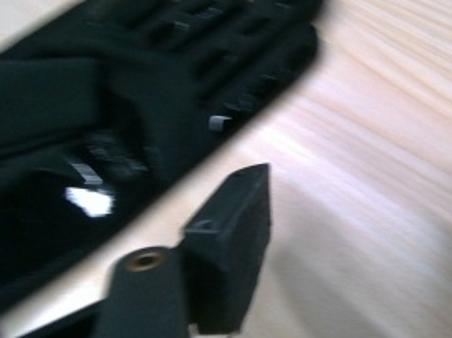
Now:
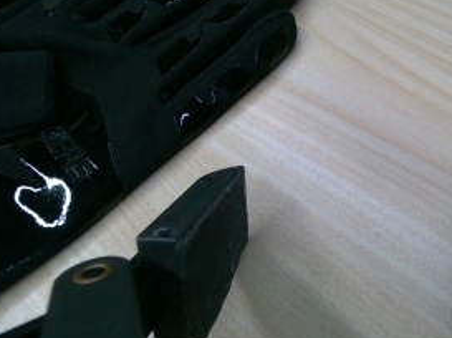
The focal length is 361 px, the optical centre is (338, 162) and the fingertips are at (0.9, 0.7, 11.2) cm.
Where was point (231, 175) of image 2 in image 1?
[259, 171]
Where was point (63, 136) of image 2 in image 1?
[105, 138]
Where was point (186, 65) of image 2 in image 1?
[217, 74]
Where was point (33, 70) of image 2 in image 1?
[80, 75]
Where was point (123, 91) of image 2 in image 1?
[157, 98]
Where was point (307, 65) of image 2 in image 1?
[332, 77]
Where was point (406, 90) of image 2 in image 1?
[424, 103]
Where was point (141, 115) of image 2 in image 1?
[175, 120]
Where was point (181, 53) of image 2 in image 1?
[213, 62]
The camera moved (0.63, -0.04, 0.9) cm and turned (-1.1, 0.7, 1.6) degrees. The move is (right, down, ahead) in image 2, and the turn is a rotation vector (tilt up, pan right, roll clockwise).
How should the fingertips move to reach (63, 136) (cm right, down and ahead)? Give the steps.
Match in image 1: (105, 138)
Lens distortion: small
Without the rotation = (105, 138) rotated by (1.1, -0.7, -1.6) degrees = (98, 137)
Disparity in x = 98 - 63 = 35 px
Pixels from centre = 98 - 338 = -240 px
Depth = (focal length * move right - pixels from centre * move ahead) / disparity = (361 * 0.63 - (-240) * 0.9) / 35 = (227.43 - (-216)) / 35 = 443.43 / 35 = 12.7 cm
Right of the camera = (x - centre x) * depth / focal length = (63 - 338) * 12.7 / 361 = -9.7 cm
Down from the camera = (y - centre y) * depth / focal length = (136 - 162) * 12.7 / 361 = -0.9 cm
From the fingertips = (right, down, depth) - fingertips = (-9.7, -0.9, 12.7) - (0.9, 0.7, 11.2) = (-10.6, -1.6, 1.5) cm
Between the fingers? no
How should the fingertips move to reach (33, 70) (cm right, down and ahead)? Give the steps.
Match in image 1: (80, 75)
Lens distortion: small
Without the rotation = (80, 75) rotated by (1.1, -0.7, -1.6) degrees = (70, 74)
Disparity in x = 70 - 33 = 37 px
Pixels from centre = 70 - 338 = -268 px
Depth = (focal length * move right - pixels from centre * move ahead) / disparity = (361 * 0.63 - (-268) * 0.9) / 37 = (227.43 - (-241.2)) / 37 = 468.63 / 37 = 12.7 cm
Right of the camera: about -10.9 cm
Down from the camera: about -3.2 cm
From the fingertips = (right, down, depth) - fingertips = (-10.9, -3.2, 12.7) - (0.9, 0.7, 11.2) = (-11.8, -3.9, 1.5) cm
Between the fingers? no
